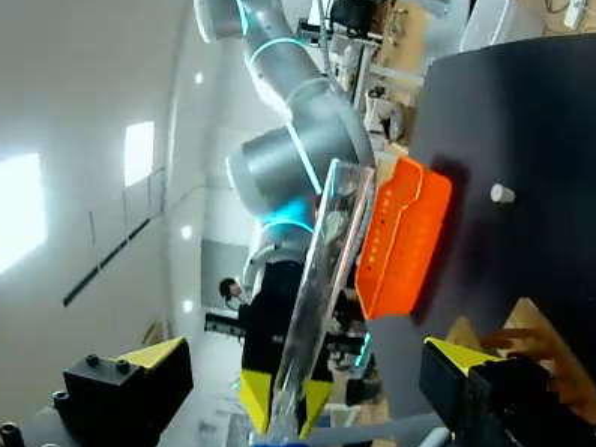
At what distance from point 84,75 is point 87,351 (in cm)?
230.0

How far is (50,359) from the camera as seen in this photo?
1674mm

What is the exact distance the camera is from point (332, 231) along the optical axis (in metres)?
0.147

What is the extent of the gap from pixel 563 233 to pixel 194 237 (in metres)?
5.551

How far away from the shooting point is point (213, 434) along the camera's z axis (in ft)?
12.452

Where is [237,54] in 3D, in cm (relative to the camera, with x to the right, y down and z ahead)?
(-101.0, -282.0, 472.5)

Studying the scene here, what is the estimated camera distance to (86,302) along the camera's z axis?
7.404 feet

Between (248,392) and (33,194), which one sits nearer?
(248,392)

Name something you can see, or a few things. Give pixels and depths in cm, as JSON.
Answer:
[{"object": "tube", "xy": [322, 273], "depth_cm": 15.1}]

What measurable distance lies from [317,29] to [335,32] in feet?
1.126

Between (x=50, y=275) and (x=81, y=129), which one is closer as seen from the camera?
(x=50, y=275)

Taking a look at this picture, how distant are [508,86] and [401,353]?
0.511m

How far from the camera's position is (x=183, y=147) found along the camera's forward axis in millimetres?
4143

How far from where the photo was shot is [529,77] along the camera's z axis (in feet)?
0.954

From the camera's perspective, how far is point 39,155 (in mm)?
1507

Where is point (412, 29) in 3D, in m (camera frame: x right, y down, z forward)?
(1.230, -2.127, 2.845)

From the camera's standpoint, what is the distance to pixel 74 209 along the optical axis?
2.015 m

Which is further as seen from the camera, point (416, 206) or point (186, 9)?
point (186, 9)
